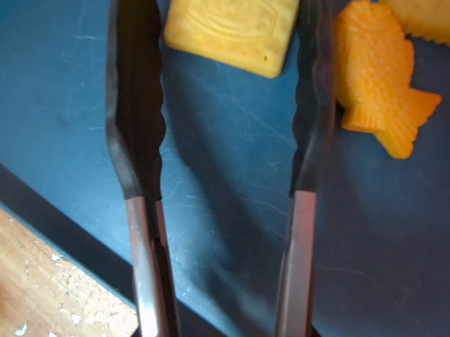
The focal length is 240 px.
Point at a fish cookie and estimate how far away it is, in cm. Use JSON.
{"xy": [375, 77], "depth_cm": 9.9}
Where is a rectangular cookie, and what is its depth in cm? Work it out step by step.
Location: (231, 23)
Opposite edges: (171, 2), (291, 36)
Span in pixels = sqrt((291 - 171)**2 + (36 - 2)**2) = 125 px
Real span ~ 5.5 cm
Depth = focal length * real span / span in pixels = 240 * 5.5 / 125 = 10.6 cm
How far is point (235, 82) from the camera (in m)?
0.116
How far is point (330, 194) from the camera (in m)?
0.116
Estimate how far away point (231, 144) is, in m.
0.117
